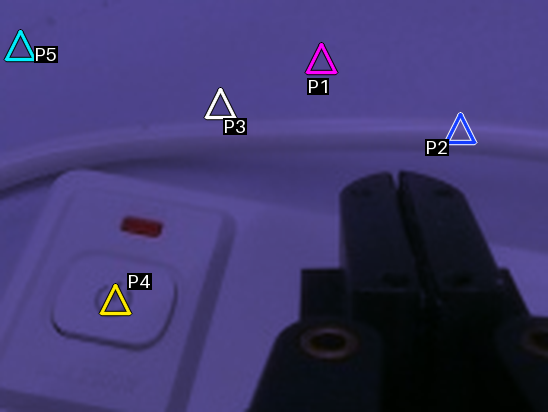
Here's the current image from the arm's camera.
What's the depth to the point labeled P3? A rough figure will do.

7 inches

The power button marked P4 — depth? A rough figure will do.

4 inches

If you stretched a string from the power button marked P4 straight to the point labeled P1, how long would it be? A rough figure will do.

4 inches

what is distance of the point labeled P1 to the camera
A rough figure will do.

7 inches

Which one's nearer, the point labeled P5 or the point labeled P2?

the point labeled P2

